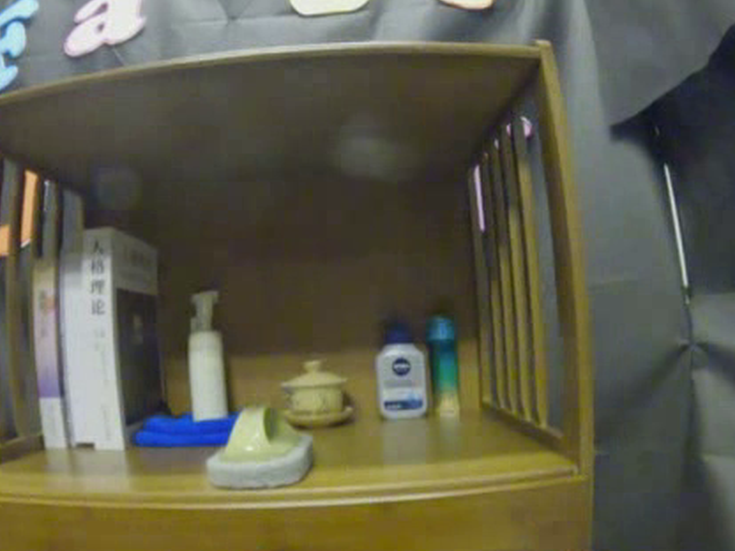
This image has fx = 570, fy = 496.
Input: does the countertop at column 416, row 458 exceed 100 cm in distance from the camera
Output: No
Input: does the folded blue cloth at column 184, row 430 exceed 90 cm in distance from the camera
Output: No
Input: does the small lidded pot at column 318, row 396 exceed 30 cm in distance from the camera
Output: Yes
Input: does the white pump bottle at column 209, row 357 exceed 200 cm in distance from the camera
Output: No
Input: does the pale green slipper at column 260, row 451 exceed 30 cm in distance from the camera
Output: Yes
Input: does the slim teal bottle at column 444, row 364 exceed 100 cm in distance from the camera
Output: No
